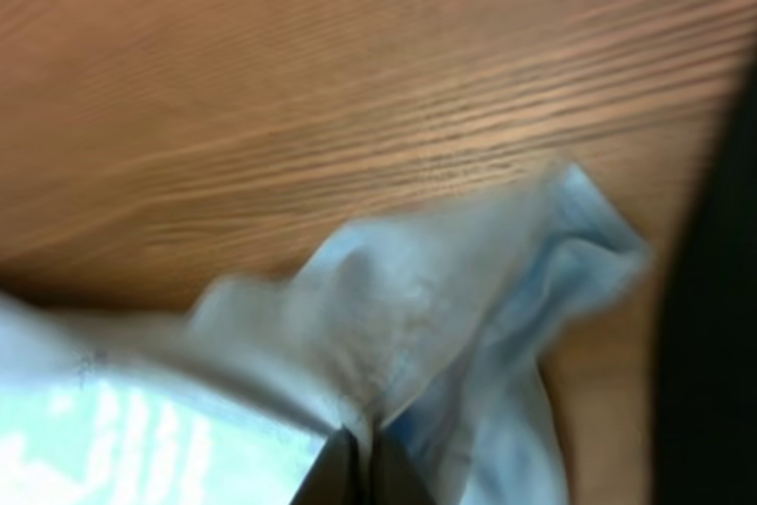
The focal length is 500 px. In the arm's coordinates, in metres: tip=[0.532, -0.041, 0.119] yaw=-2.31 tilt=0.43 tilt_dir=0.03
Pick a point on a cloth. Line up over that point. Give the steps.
Cloth: at (420, 303)
Spot straight below the gripper: (450, 331)
Error right in the image ≈ -0.012 m
Error up in the image ≈ 0.010 m
Image right, in the arm's axes = (cos(yaw), sin(yaw)) = (cos(-2.31), sin(-2.31)) = (-0.674, -0.739)
Image up, in the arm's axes = (-sin(yaw), cos(yaw)) = (0.739, -0.674)
Move = error right × image right + error up × image up = -0.012 × (-0.674, -0.739) + 0.010 × (0.739, -0.674) = (0.015, 0.002) m
Target = tip + move = (0.532, -0.041) + (0.015, 0.002) = (0.547, -0.039) m
Distance to move = √(0.015² + 0.002²) = 0.015 m
Already lined up (within 0.02 m)? 0.015 < 0.02, so yes
